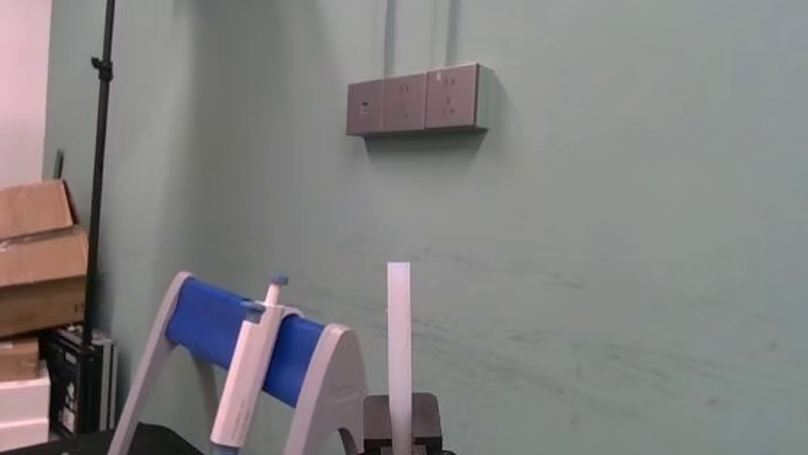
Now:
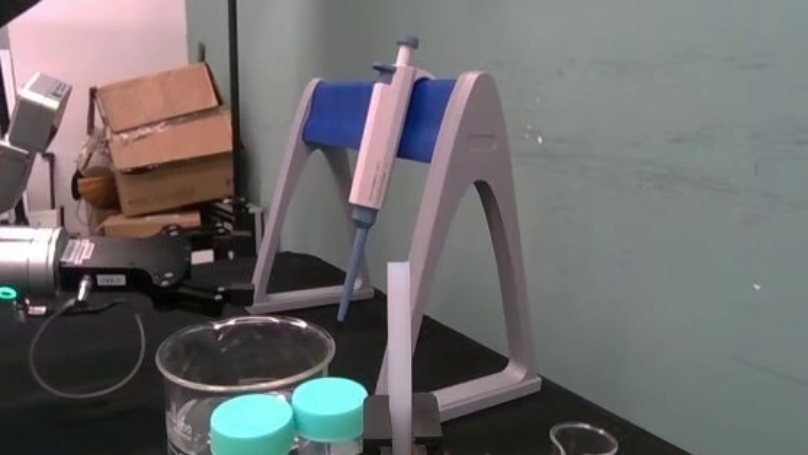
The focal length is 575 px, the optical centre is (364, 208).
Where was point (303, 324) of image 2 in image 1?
out of view
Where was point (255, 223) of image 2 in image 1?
[103, 357]
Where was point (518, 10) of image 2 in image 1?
[381, 194]
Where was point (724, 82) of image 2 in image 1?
[552, 294]
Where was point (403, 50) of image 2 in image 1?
[273, 288]
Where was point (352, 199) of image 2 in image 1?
[214, 438]
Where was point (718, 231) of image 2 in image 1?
[550, 426]
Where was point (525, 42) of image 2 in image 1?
[387, 225]
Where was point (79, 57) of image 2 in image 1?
out of view
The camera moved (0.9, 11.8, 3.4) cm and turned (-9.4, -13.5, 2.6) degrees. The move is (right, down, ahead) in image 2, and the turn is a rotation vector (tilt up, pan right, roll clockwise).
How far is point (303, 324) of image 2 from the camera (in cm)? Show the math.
In image 1: out of view, so can't triangulate
Depth by eye ≈ 34.4 cm
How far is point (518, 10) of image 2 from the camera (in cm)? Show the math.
In image 1: (381, 194)
Lens distortion: small
With the camera's turn undone = (381, 194) rotated by (9.4, 13.5, -2.6) degrees = (519, 92)
Disparity in y = 92 − 10 = 82 px
Pixels from centre = 92 − 208 = -116 px
Depth = (focal length × move down − pixels from centre × move ahead) / disparity = (575 × 11.8 − (-116) × 3.4) / 82 = (6785 − (-394.4)) / 82 = 7179.4 / 82 = 87.6 cm
